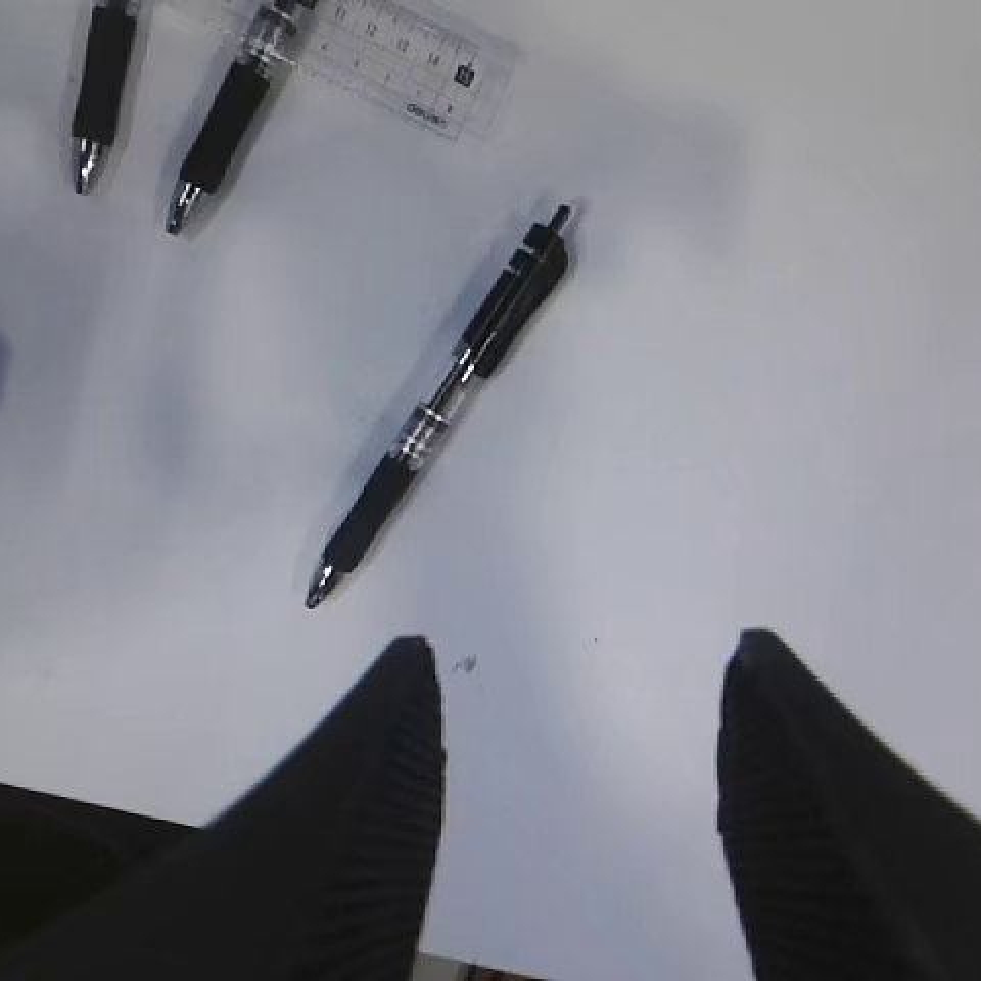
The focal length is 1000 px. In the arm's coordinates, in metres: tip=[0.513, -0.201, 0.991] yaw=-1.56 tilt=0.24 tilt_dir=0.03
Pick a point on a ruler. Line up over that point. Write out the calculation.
Ruler: pixel (405, 56)
Going straight down, the gripper lands at: (564, 417)
Error right in the image ≈ -0.047 m
Error up in the image ≈ 0.109 m
Image right, in the arm's axes = (cos(yaw), sin(yaw)) = (cos(-1.56), sin(-1.56)) = (0.011, -1.000)
Image up, in the arm's axes = (-sin(yaw), cos(yaw)) = (1.000, 0.011)
Move = error right × image right + error up × image up = -0.047 × (0.011, -1.000) + 0.109 × (1.000, 0.011) = (0.108, 0.048) m
New position = tip + move = (0.513, -0.201) + (0.108, 0.048) = (0.621, -0.153) m
Distance to move = √(0.108² + 0.048²) = 0.118 m
Lined up already (within 0.02 m)? 0.118 ≥ 0.02, so no
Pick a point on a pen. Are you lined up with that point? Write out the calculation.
Pen: pixel (536, 266)
Going straight down, the gripper lands at: (564, 417)
Error right in the image ≈ -0.008 m
Error up in the image ≈ 0.047 m
Image right, in the arm's axes = (cos(yaw), sin(yaw)) = (cos(-1.56), sin(-1.56)) = (0.011, -1.000)
Image up, in the arm's axes = (-sin(yaw), cos(yaw)) = (1.000, 0.011)
Move = error right × image right + error up × image up = -0.008 × (0.011, -1.000) + 0.047 × (1.000, 0.011) = (0.047, 0.009) m
New position = tip + move = (0.513, -0.201) + (0.047, 0.009) = (0.560, -0.192) m
Distance to move = √(0.047² + 0.009²) = 0.048 m
Lined up (within 0.02 m)? 0.048 ≥ 0.02, so no
